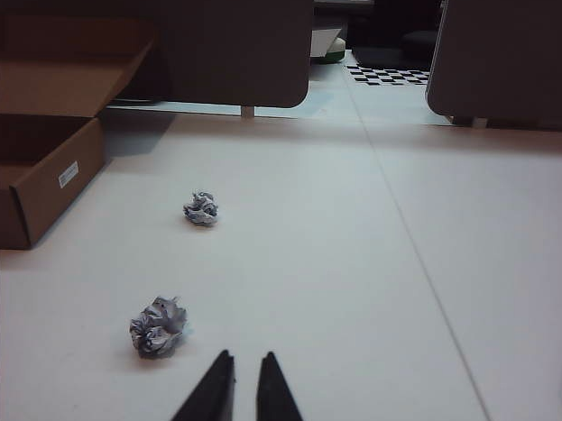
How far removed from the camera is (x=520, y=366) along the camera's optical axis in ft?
0.922

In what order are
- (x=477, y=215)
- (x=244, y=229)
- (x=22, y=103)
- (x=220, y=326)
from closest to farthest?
(x=220, y=326), (x=244, y=229), (x=477, y=215), (x=22, y=103)

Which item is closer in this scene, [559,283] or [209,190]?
[559,283]

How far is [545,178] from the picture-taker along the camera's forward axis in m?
0.551

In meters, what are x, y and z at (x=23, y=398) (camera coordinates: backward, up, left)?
(-0.247, -0.112, 0.154)

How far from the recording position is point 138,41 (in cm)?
62.2

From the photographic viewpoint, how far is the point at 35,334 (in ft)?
0.947

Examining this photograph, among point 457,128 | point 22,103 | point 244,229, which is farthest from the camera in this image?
point 457,128

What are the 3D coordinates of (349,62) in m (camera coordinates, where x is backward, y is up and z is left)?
(-1.160, 0.419, -0.194)

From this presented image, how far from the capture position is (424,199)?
1.583 feet

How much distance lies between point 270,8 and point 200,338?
1.667 ft

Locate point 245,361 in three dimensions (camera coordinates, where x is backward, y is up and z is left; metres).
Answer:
(-0.276, -0.101, 0.024)

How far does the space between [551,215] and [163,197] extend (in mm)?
439

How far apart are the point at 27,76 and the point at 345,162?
45.2 centimetres

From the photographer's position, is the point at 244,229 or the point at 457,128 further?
the point at 457,128

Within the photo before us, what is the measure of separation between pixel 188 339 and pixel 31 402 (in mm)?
97

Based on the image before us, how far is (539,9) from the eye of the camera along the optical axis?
0.599 meters

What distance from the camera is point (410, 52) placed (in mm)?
1161

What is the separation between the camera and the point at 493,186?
0.522 metres

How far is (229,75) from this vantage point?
670mm

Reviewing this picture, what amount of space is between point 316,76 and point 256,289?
2.556 feet

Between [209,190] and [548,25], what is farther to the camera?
[548,25]

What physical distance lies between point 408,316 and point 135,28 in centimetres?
55.9
